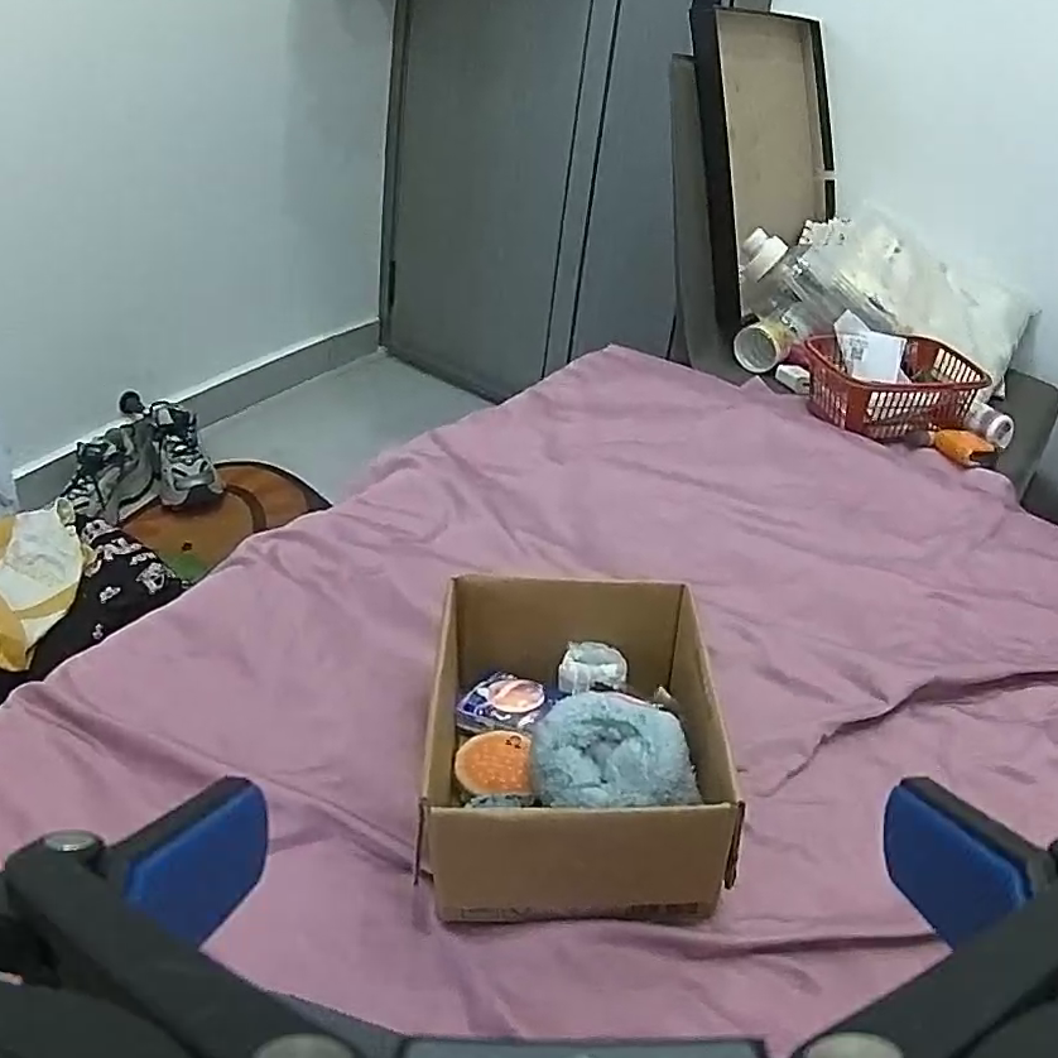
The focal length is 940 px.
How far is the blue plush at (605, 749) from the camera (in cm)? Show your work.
True size: about 8.5 cm
Edge pixels: (531, 752), (689, 747)
Size in the image = sqrt((689 - 531)^2 + (752 - 747)^2) = 158 px
Distance = focal length * true size / size in the image = 940 * 8.5 / 158 = 50.6 cm
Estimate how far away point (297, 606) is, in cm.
67.4
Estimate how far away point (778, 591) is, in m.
0.748
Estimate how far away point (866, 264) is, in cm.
120.9
